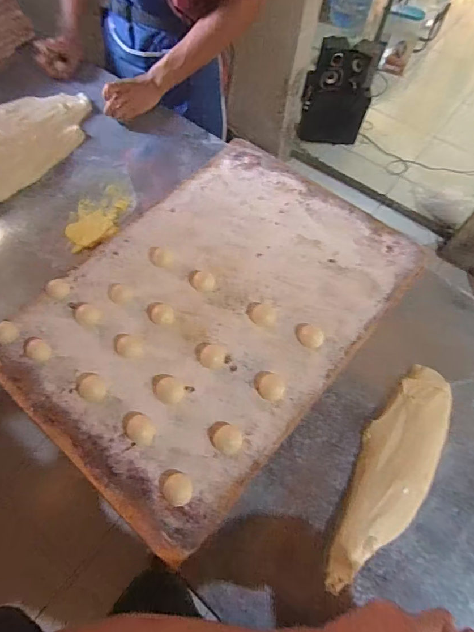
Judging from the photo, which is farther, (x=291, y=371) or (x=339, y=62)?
(x=339, y=62)

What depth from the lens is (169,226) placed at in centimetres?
66.9

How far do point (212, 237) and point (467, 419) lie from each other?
48.7cm

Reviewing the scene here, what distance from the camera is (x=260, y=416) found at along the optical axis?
524 mm

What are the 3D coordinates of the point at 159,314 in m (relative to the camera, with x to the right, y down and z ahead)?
(-0.121, -0.002, 0.584)

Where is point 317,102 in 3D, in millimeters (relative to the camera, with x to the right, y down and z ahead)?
(397, -1076, 2009)

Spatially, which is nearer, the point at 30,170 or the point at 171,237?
the point at 171,237

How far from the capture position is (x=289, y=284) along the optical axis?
24.88 inches

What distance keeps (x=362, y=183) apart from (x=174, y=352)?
193.1cm

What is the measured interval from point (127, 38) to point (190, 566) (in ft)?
3.472

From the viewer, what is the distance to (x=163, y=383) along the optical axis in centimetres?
53.5

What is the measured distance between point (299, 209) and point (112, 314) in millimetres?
376

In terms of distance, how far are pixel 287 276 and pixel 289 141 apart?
167.1cm

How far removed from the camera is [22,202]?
0.737 meters

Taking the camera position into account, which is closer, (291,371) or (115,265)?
(291,371)

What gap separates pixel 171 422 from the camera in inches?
20.01

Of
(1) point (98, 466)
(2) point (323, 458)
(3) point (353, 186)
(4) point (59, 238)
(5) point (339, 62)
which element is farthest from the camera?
(3) point (353, 186)

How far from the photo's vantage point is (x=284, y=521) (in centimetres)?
50.6

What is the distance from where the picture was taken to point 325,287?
633mm

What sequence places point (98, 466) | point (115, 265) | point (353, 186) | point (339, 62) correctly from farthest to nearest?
1. point (353, 186)
2. point (339, 62)
3. point (115, 265)
4. point (98, 466)

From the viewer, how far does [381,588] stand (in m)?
0.471

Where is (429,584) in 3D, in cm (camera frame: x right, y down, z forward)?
(23.5, 33.1, 47.9)

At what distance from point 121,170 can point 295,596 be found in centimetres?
78.5
